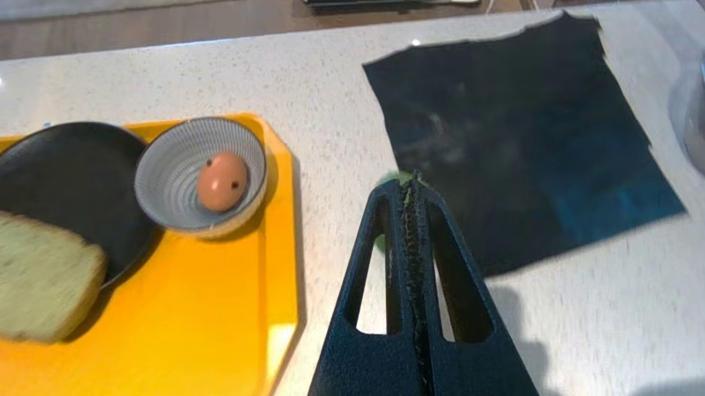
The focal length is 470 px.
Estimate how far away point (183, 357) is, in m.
0.40
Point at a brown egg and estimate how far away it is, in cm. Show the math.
Pixel: (219, 187)
Endpoints: (208, 209), (236, 154)
Size in the image = √((236 - 208)² + (209 - 154)²) = 62 px
Physical size ≈ 5.4 cm
Depth = focal length × physical size / size in the image = 470 × 5.4 / 62 = 40.9 cm
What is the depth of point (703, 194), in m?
0.44
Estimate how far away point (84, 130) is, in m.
0.47
